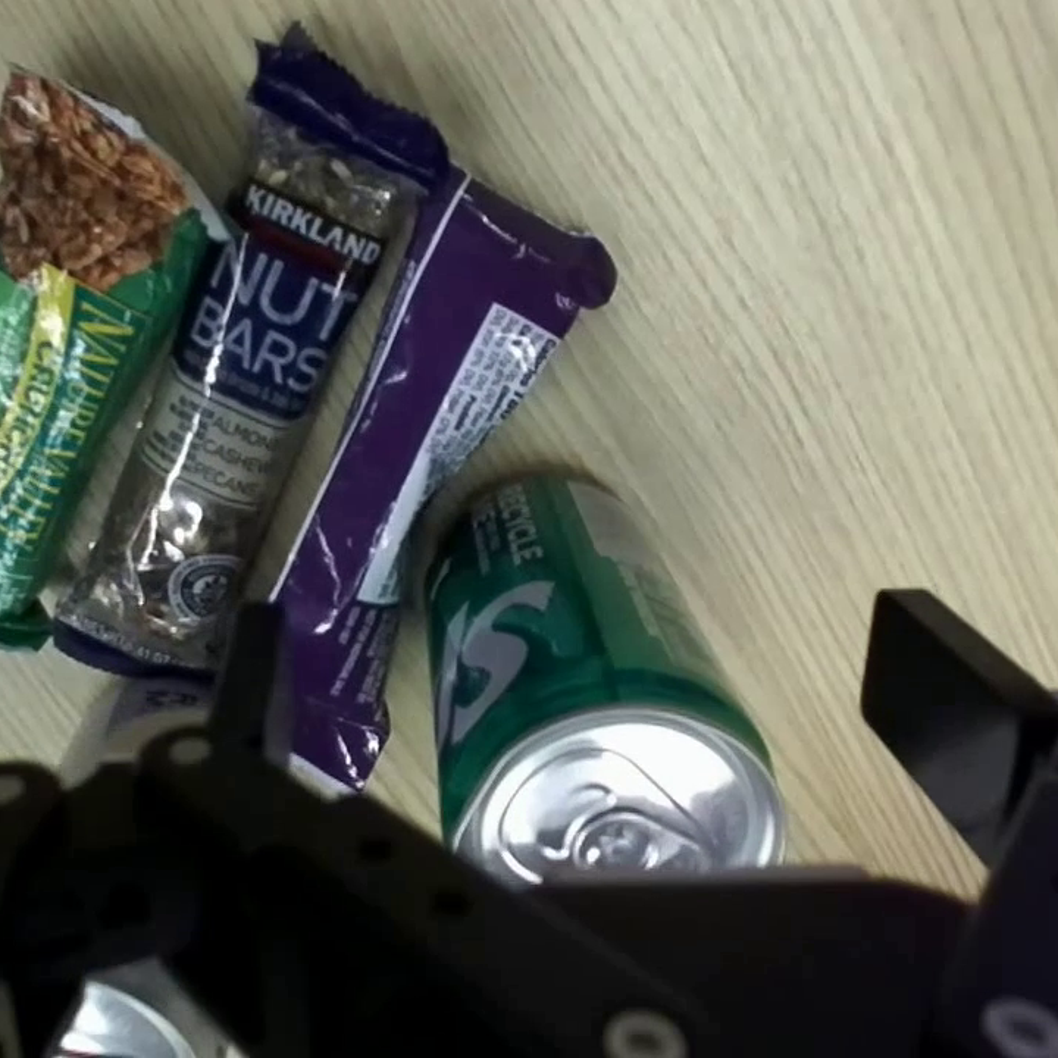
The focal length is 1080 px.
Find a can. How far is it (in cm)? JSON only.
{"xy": [606, 766], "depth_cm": 17.0}
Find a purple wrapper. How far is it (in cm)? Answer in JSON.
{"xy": [501, 274], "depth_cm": 22.2}
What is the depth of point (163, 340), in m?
0.233
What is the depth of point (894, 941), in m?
0.090
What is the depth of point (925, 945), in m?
0.089
